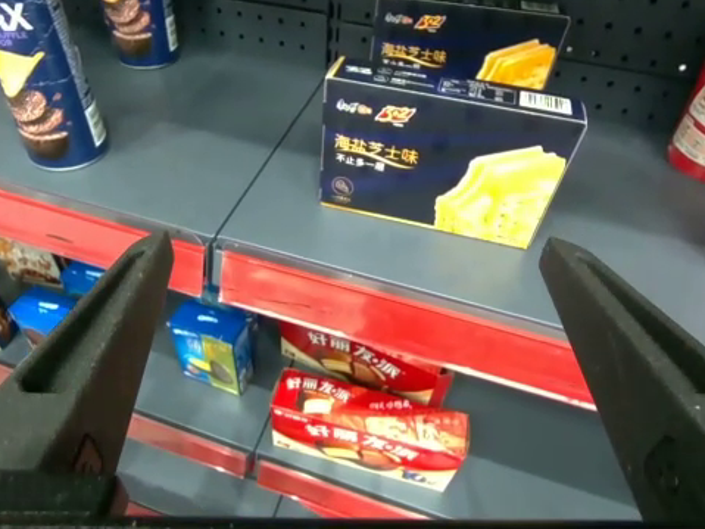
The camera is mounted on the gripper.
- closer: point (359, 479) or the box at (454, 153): box at (454, 153)
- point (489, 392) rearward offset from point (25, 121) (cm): 41.1
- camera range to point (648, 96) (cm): 50.6
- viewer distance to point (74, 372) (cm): 7.7
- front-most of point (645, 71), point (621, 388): point (621, 388)
